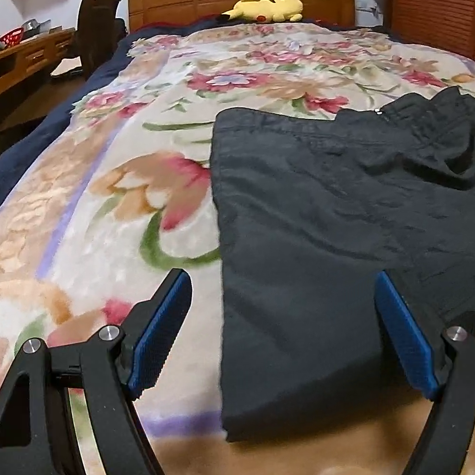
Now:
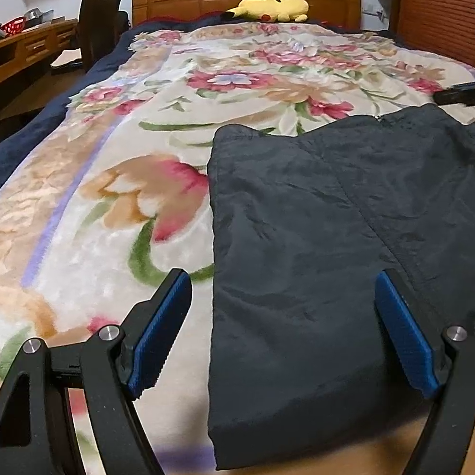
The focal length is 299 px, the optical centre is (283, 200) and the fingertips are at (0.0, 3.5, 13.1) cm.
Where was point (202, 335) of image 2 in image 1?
[210, 309]
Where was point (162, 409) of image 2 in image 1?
[172, 378]
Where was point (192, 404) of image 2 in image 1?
[202, 371]
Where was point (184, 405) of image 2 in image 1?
[195, 371]
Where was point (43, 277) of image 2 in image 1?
[58, 268]
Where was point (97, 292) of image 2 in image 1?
[110, 277]
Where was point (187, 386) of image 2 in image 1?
[198, 355]
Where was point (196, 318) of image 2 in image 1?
[204, 295]
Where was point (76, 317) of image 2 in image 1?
[91, 301]
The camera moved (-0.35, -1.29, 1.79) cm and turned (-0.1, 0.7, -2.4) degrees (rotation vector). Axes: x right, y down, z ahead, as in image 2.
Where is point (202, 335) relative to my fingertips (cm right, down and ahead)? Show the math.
Match in image 1: (210, 309)
Lens distortion: too large to triangulate
Depth by eye ~ 16.8 cm
Right of the camera ~ -5.1 cm
Down from the camera ~ 8.4 cm
From the fingertips = (right, down, depth) - fingertips = (-5.1, 8.4, 16.8) - (0.0, 3.5, 13.1) = (-5.1, 4.9, 3.7) cm
Between the fingers? no
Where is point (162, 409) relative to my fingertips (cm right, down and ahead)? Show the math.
Match in image 1: (172, 378)
Lens distortion: too large to triangulate
Depth by eye ~ 12.0 cm
Right of the camera ~ -6.5 cm
Down from the camera ~ 11.1 cm
From the fingertips = (right, down, depth) - fingertips = (-6.5, 11.1, 12.0) - (0.0, 3.5, 13.1) = (-6.5, 7.6, -1.1) cm
Between the fingers? no
